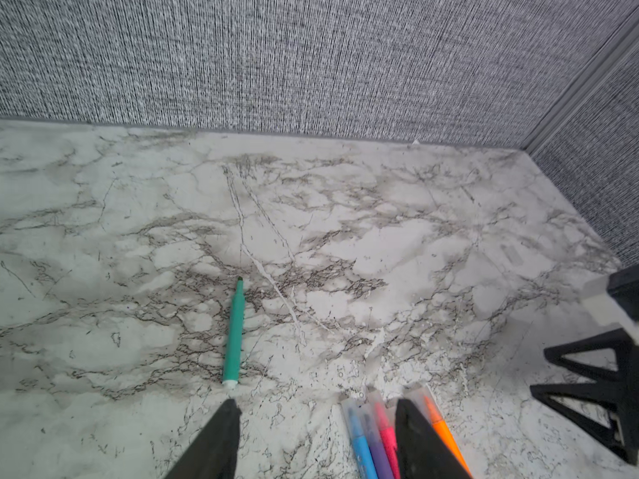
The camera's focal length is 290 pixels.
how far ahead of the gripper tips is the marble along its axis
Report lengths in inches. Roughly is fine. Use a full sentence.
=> The approach depth from the fingertips to the marble is about 13 in.
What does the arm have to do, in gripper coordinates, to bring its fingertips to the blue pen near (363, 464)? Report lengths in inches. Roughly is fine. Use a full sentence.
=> The gripper should go 2 in to the right, 8 in down and 4 in forward.
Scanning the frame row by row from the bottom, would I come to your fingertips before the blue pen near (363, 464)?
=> No.
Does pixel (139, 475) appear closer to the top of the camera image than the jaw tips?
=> No.
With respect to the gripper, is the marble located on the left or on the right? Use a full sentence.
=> Relative to the gripper, the marble is on the right.
